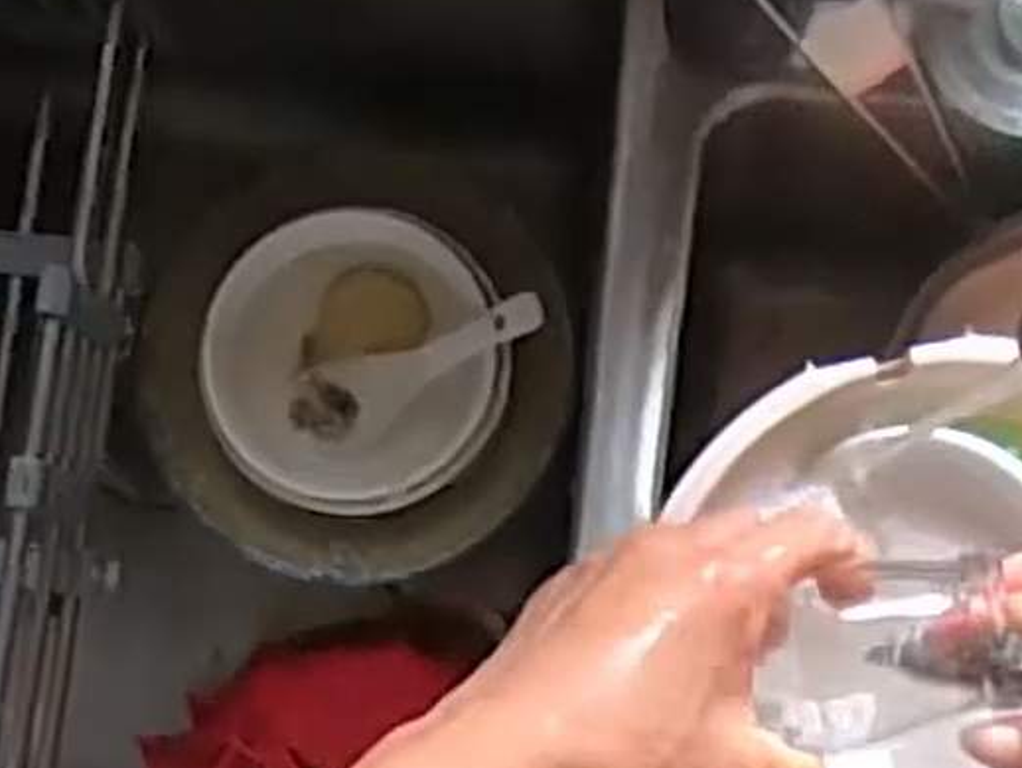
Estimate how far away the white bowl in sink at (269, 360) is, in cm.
69.0
